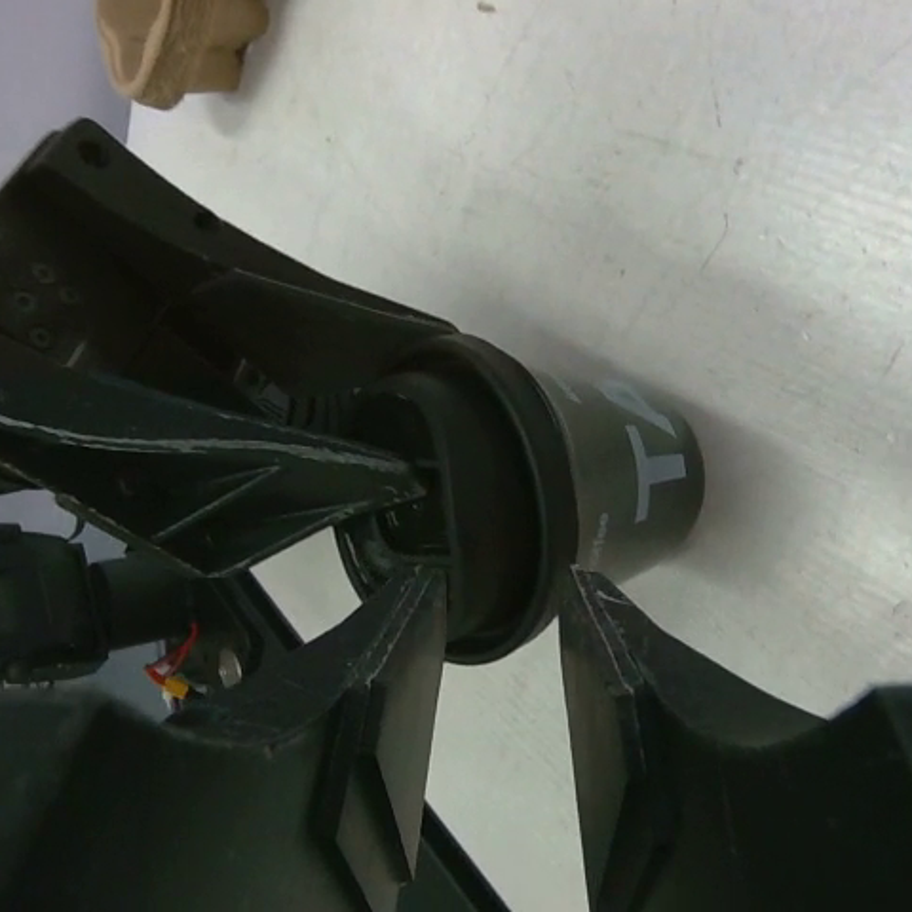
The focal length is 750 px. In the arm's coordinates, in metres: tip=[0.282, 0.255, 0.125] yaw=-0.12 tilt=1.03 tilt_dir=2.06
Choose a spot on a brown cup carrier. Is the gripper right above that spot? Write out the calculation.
Brown cup carrier: at (168, 48)
Where the gripper would land: (758, 489)
Gap right in the picture ≈ -0.313 m
Gap up in the picture ≈ 0.213 m
Picture right, in the arm's axes = (cos(yaw), sin(yaw)) = (cos(-0.12), sin(-0.12)) = (0.993, -0.120)
Picture up, in the arm's axes = (-sin(yaw), cos(yaw)) = (0.120, 0.993)
Move = gap right × picture right + gap up × picture up = -0.313 × (0.993, -0.120) + 0.213 × (0.120, 0.993) = (-0.285, 0.249) m
New position = tip + move = (0.282, 0.255) + (-0.285, 0.249) = (-0.003, 0.504) m
Distance to move = √((-0.285)² + 0.249²) = 0.378 m
Lined up (within 0.02 m)? 0.378 ≥ 0.02, so no
